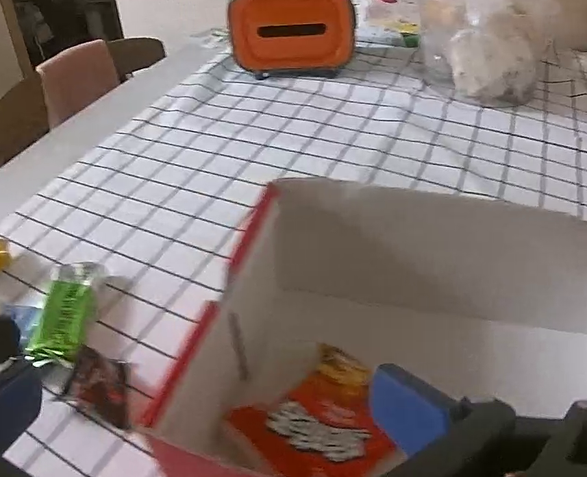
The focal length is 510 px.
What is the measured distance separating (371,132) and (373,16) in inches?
15.95

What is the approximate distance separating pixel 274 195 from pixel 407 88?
443 mm

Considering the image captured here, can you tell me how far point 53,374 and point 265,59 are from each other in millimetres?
559

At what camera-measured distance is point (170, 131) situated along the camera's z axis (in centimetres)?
66.5

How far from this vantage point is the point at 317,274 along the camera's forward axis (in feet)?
1.346

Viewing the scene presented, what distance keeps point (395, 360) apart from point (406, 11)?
2.624ft

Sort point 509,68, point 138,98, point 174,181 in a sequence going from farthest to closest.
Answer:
point 138,98 → point 509,68 → point 174,181

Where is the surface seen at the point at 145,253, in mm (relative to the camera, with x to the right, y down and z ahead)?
(-143, 14, 480)

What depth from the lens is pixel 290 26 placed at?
714 millimetres

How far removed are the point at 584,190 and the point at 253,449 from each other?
0.472m

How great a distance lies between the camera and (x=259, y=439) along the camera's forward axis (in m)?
0.300

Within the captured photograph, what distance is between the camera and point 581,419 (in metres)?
0.081

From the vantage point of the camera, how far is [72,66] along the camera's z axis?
86.6 centimetres

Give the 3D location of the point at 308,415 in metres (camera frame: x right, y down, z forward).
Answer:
(0.012, 0.109, 0.304)

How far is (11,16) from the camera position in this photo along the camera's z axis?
6.506 ft

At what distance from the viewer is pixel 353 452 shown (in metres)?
0.285

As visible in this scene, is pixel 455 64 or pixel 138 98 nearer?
pixel 455 64

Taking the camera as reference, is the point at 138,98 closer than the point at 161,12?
Yes

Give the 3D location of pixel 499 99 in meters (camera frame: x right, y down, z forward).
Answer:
(0.305, -0.199, 0.680)

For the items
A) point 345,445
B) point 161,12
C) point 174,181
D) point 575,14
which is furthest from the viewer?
point 161,12

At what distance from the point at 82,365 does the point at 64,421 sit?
5.4 cm

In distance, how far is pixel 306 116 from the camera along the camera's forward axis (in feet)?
2.213

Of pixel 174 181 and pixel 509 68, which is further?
pixel 509 68
